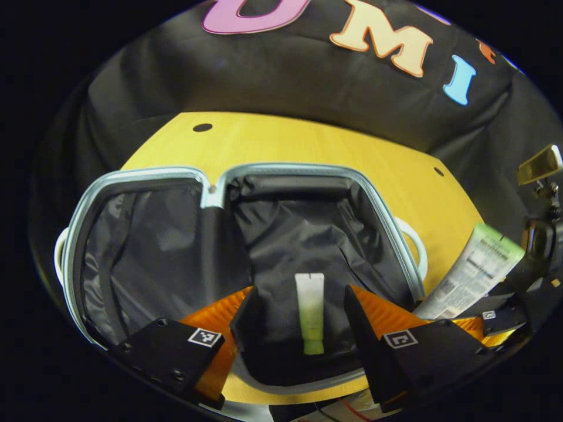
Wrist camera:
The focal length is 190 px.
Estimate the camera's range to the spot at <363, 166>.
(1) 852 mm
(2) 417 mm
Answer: (2)
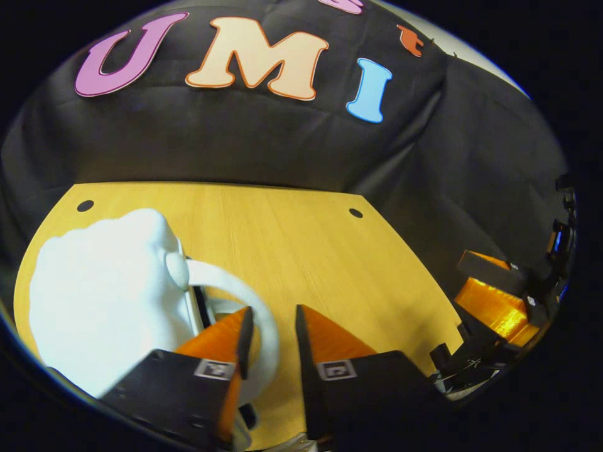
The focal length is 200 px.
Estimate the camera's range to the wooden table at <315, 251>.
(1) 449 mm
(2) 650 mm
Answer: (1)
